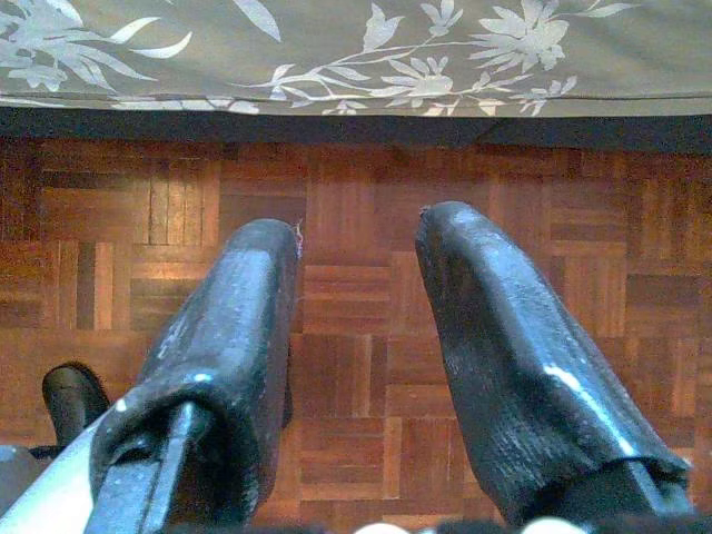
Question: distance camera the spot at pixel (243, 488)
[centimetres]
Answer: Approximately 6.6 cm.

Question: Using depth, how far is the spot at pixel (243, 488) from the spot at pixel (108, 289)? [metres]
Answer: Approximately 0.699 m.

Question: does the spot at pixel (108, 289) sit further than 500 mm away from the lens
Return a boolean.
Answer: True

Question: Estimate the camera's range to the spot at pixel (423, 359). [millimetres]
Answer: Approximately 726 mm.

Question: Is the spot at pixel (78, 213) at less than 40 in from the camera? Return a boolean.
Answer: True

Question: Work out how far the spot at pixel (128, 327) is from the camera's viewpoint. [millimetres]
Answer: Approximately 672 mm.

